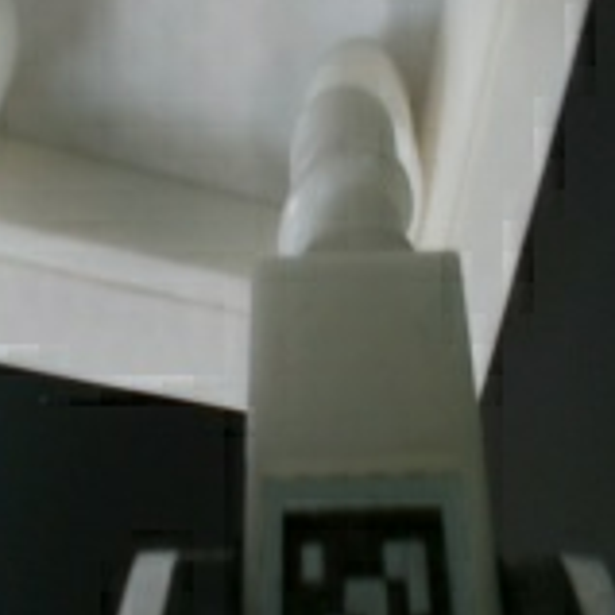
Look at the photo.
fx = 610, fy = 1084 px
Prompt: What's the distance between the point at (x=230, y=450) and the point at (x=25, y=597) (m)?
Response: 0.09 m

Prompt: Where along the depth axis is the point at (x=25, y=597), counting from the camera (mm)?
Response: 244 mm

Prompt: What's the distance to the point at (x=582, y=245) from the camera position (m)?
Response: 0.20 m

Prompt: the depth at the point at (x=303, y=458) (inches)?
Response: 3 in

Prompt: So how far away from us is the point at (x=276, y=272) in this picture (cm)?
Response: 8 cm

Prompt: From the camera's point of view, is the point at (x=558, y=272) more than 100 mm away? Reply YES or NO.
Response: YES

